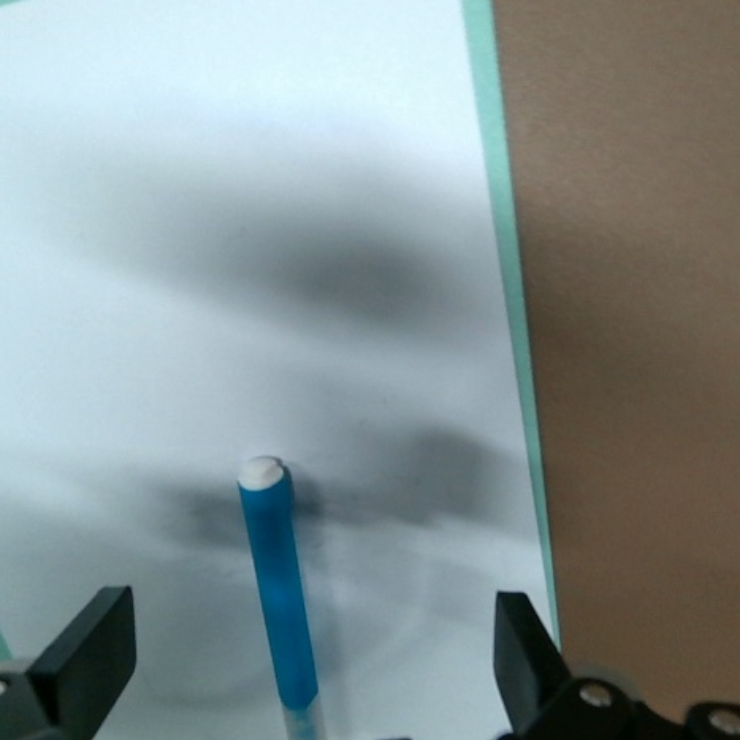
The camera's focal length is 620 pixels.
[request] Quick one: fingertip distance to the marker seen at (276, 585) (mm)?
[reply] Roughly 52 mm
